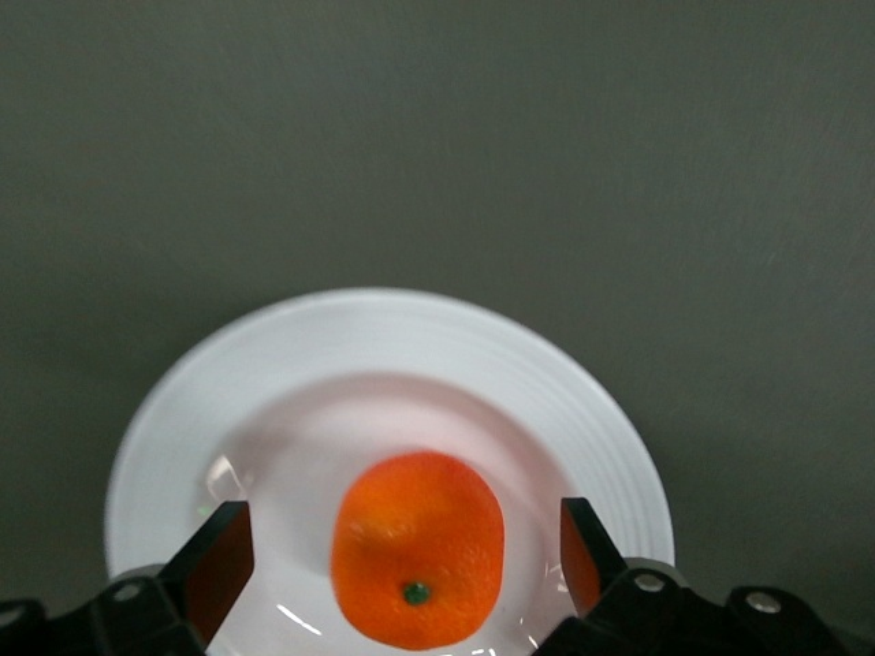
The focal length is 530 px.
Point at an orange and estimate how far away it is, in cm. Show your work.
Location: (416, 547)
Edges: (332, 550), (503, 550)
Size in the image = 503 − 332 = 171 px
Physical size ≈ 5.9 cm
Depth = focal length × physical size ÷ size in the image = 530 × 5.9 ÷ 171 = 18.3 cm
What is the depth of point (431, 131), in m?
0.208
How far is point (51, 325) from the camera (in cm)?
23.4
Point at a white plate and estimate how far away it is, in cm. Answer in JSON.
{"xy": [382, 328], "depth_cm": 19.2}
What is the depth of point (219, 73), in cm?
20.9
